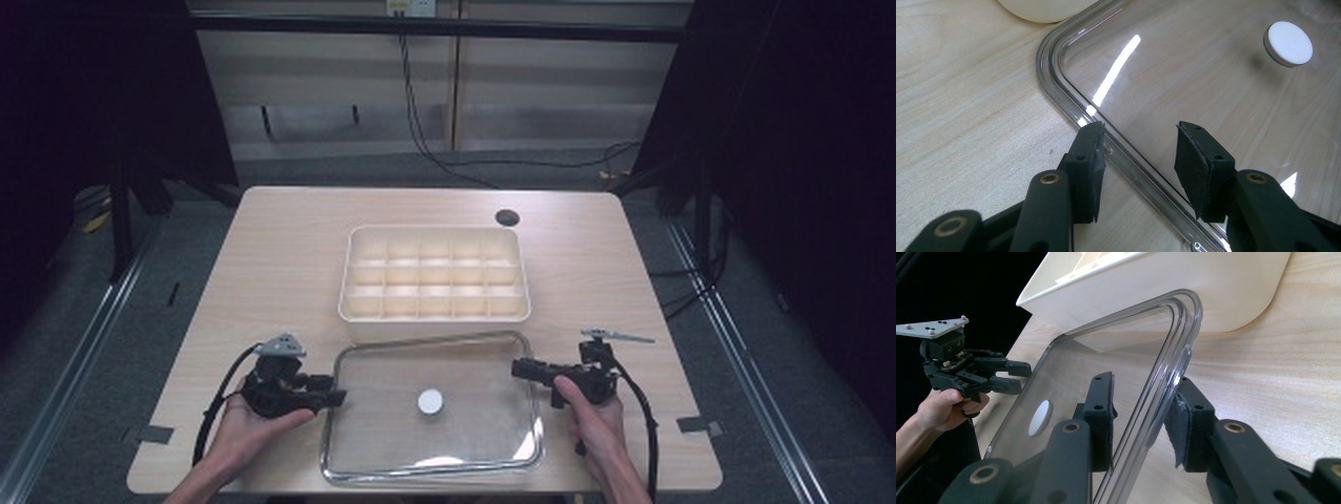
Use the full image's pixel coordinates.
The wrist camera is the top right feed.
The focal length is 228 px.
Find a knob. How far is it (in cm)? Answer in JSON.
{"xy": [1289, 43], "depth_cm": 17.1}
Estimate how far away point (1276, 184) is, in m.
0.063
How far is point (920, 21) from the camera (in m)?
0.113
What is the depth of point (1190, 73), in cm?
15.5
